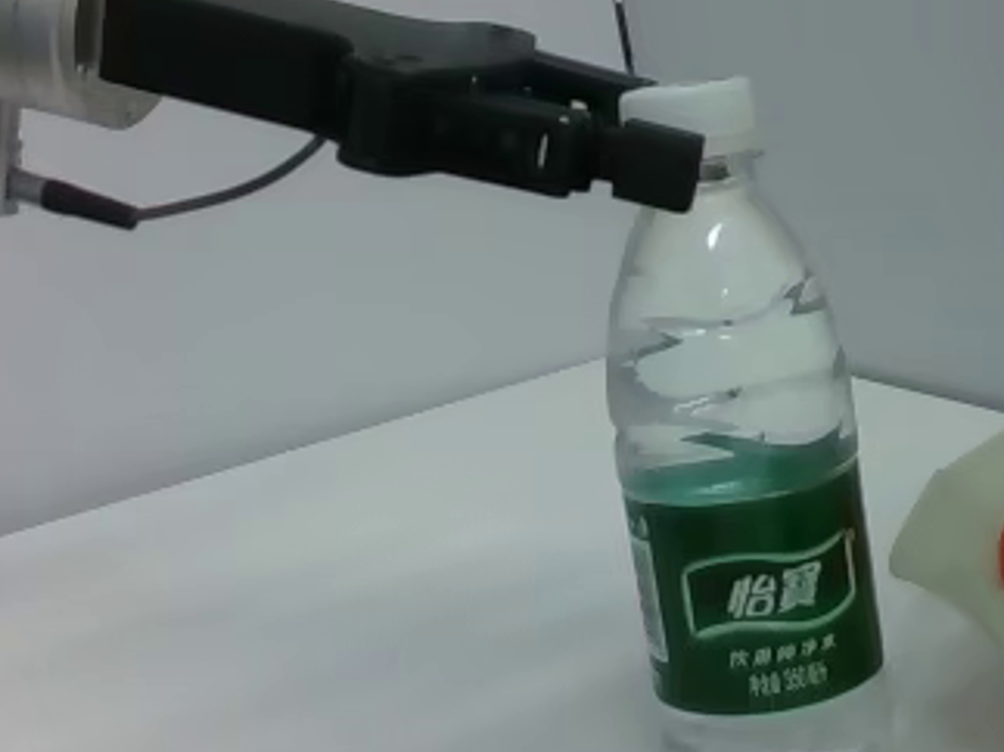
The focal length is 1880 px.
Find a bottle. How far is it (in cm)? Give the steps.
Pixel: (728, 383)
Endpoints: (620, 464), (854, 434)
Size in the image = √((854 - 620)² + (464 - 434)²) = 236 px
Physical size ≈ 5.6 cm
Depth = focal length · physical size / size in the image = 1880 · 5.6 / 236 = 44.6 cm
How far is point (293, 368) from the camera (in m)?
0.891
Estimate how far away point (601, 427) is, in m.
0.833
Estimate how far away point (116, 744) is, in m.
0.578
